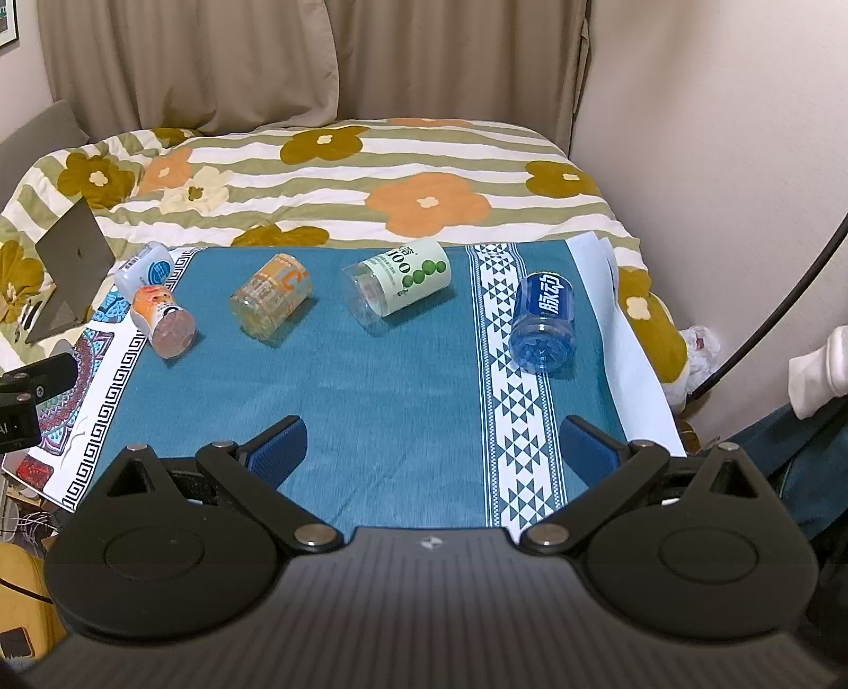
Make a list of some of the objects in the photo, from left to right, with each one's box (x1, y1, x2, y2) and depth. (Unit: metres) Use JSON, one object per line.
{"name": "striped floral bedspread", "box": [0, 118, 688, 384], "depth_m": 0.970}
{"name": "white and blue bottle", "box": [114, 241, 174, 304], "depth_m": 0.414}
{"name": "clear bottle with orange label", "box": [229, 253, 312, 341], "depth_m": 0.367}
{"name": "beige curtain", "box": [325, 0, 586, 151], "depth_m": 1.234}
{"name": "clear bottle with green label", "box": [342, 238, 451, 329], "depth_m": 0.389}
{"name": "blue plastic bottle", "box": [508, 272, 575, 374], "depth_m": 0.353}
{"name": "white plastic bag", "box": [680, 325, 720, 395], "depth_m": 0.725}

